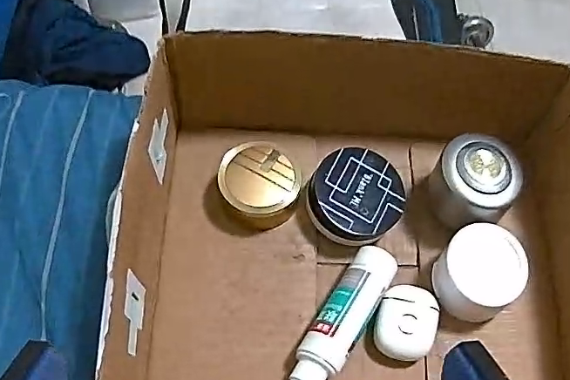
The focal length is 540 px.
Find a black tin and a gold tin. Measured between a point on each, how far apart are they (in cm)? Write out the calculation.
Black tin: at (355, 192), depth ≈ 39.4 cm
Gold tin: at (259, 181), depth ≈ 40.2 cm
Difference in the image plane ≈ 7.1 cm
Depth difference = 40.2 - 39.4 = 0.8 cm
Total distance = √(difference in the image plane² + depth difference²) = √(7.1² + 0.8²) = 7.1 cm
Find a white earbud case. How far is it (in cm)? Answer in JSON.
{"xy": [407, 322], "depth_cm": 35.2}
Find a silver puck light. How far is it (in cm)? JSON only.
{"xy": [479, 170], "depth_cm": 37.8}
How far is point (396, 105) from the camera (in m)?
0.41
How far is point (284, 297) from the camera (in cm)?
37.5
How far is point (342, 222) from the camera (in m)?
0.39
